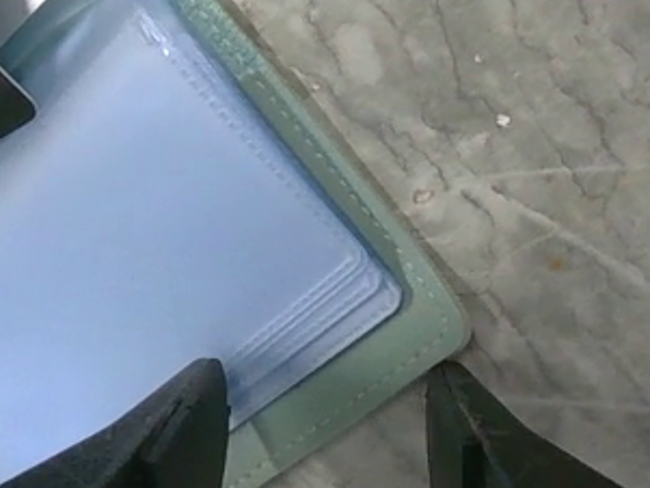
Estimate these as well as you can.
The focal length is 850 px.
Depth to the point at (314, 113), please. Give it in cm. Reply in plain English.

The z-distance from the camera to the point at (314, 113) is 14.3 cm.

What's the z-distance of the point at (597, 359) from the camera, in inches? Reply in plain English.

Looking through the camera, the point at (597, 359) is about 5.6 in away.

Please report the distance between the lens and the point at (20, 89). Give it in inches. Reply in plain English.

The depth of the point at (20, 89) is 5.6 in.

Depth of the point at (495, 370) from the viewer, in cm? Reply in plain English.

Relative to the camera, the point at (495, 370) sits at a depth of 14.8 cm.

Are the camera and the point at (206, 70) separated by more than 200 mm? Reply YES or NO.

NO

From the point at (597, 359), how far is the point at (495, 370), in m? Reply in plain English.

Measured point to point, the point at (597, 359) and the point at (495, 370) are 0.017 m apart.

